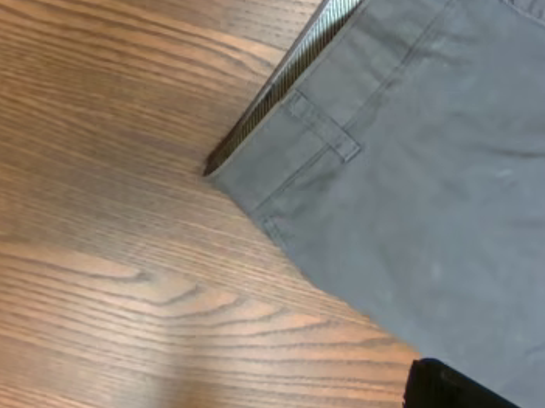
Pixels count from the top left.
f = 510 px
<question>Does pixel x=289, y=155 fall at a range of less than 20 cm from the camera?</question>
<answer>no</answer>
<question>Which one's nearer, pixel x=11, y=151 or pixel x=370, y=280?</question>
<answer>pixel x=11, y=151</answer>
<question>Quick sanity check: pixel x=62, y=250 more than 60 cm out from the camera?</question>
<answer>no</answer>
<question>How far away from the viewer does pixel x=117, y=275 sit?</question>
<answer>33.5 cm</answer>
